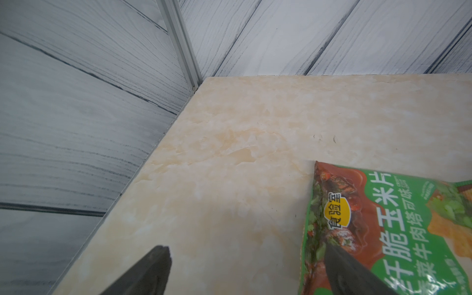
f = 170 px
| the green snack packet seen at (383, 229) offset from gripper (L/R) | Right by 109 mm. |
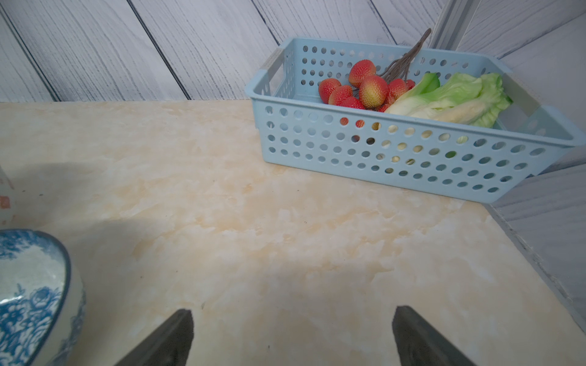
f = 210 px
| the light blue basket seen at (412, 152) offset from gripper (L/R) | Right by 114 mm. |
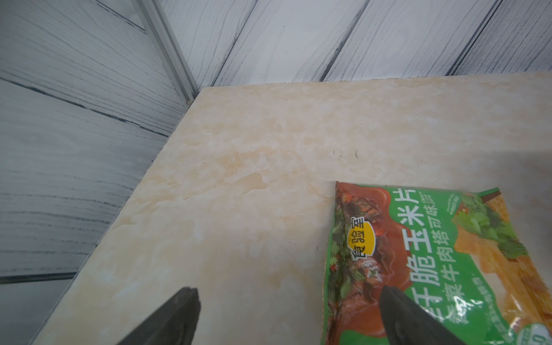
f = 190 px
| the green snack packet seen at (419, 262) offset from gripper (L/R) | Right by 91 mm. |
